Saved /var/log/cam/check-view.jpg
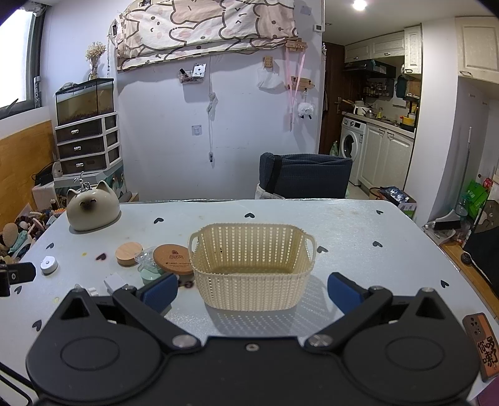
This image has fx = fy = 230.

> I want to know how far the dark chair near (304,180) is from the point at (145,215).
About 22.8 inches.
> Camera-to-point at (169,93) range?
About 40.7 inches.
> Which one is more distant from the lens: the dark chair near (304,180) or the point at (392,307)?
The dark chair near (304,180).
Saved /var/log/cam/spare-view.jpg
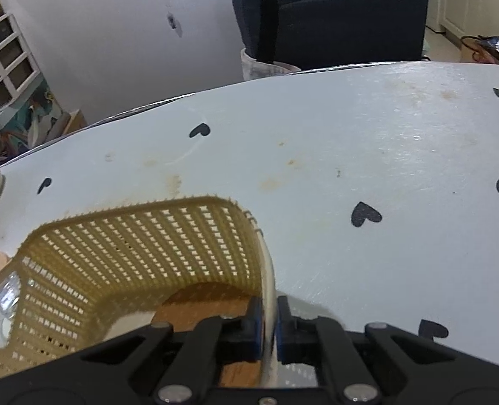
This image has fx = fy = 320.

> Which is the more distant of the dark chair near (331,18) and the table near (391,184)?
The dark chair.
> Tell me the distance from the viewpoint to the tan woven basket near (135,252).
About 7.7 inches.
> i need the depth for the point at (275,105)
About 15.0 inches.
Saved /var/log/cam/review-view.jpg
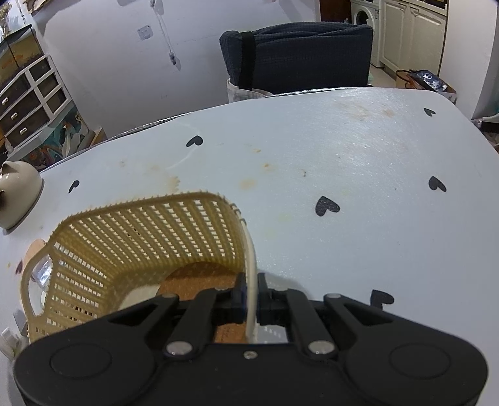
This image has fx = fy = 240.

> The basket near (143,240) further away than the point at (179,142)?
Nope.
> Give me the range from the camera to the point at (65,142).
About 32.0 inches.
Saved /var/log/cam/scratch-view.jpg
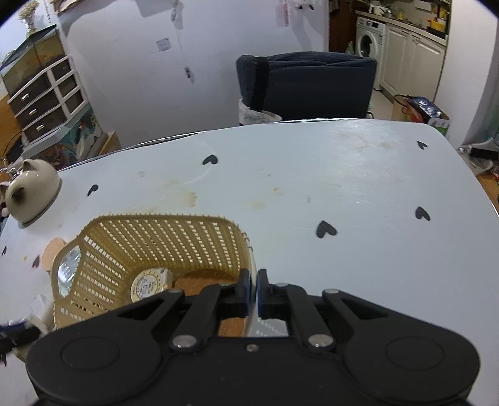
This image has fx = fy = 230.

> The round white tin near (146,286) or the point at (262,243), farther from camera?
The point at (262,243).
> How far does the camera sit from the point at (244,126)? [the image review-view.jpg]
About 14.4 inches.
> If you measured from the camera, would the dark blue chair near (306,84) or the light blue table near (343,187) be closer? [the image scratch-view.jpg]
The light blue table.
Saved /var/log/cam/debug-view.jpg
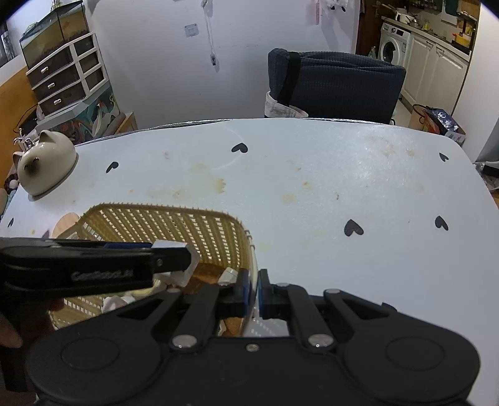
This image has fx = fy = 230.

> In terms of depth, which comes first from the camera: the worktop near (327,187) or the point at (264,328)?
The point at (264,328).
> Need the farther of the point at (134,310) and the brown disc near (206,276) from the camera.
The brown disc near (206,276).
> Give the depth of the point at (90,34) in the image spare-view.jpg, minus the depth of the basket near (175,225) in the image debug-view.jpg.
25.9 inches.
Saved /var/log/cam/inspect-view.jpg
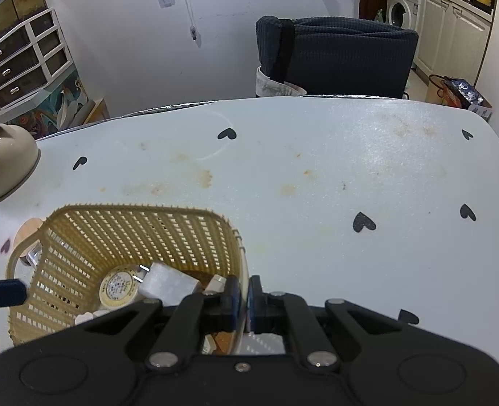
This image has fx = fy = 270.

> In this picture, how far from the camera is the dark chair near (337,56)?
About 19.8 inches.
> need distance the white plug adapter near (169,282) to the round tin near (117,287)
About 2.5 inches.
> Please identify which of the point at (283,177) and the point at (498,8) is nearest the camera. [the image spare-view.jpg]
The point at (283,177).
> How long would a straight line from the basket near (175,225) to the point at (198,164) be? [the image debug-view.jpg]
About 7.4 inches.
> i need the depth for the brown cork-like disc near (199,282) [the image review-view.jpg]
About 7.8 inches.
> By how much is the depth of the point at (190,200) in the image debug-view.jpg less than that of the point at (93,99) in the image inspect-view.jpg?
27.4 inches.
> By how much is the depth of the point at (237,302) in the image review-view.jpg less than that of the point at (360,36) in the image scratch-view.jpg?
68.5 inches.
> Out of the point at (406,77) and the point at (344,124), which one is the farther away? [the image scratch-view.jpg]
The point at (406,77).
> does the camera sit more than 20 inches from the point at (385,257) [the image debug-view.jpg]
Nope.
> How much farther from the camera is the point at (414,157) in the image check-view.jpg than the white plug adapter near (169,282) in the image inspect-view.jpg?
54.5 inches.
